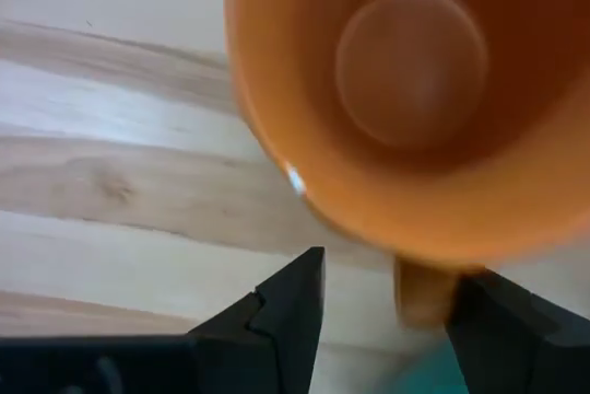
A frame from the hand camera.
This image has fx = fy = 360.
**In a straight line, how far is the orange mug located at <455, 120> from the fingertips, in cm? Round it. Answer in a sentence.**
From the fingertips, the distance to the orange mug located at <455, 120> comes to 8 centimeters.

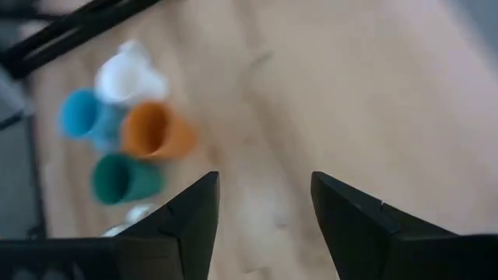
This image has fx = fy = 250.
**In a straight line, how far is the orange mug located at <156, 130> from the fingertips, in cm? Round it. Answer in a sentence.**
From the fingertips, the distance to the orange mug located at <156, 130> comes to 37 centimeters.

